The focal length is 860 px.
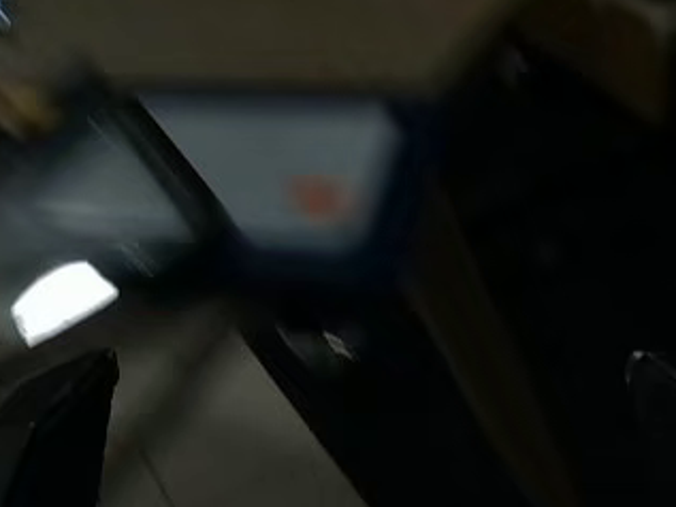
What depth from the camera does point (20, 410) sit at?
8.7 centimetres

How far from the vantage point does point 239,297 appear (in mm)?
182

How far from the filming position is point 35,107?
10.10 inches

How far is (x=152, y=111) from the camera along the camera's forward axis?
234 mm

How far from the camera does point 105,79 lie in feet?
0.871

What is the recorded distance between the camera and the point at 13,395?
0.302 feet

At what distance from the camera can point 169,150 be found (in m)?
0.219
